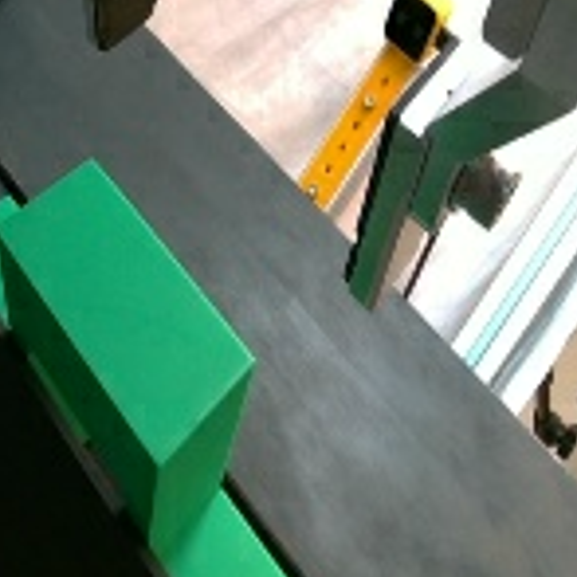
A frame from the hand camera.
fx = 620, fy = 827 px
estimated depth of the fixture @ (1, 551)	0.152 m
depth to pixel (135, 13)	0.154 m
depth at pixel (516, 516)	0.433 m
camera-to-pixel (241, 312) distance	0.443 m
nearer the camera, pixel (245, 469) or pixel (147, 335)	Pixel (147, 335)
